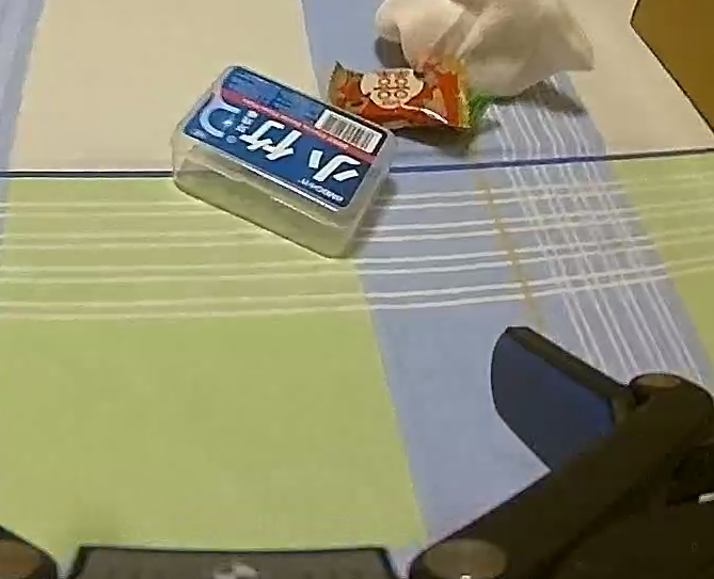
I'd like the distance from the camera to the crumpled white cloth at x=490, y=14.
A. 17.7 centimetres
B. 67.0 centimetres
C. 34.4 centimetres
C

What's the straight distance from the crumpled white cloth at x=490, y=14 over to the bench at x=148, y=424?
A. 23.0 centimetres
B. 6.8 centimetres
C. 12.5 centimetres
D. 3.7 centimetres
A

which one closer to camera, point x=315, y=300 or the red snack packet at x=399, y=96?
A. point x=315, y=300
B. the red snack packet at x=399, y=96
A

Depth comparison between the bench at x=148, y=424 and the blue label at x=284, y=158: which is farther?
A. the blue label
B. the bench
A

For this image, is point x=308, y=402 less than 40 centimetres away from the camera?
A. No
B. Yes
B

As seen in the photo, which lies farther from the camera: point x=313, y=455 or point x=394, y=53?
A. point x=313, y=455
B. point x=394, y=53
B

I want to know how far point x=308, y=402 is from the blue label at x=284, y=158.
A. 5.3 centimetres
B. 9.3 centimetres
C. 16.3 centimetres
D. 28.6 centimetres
B

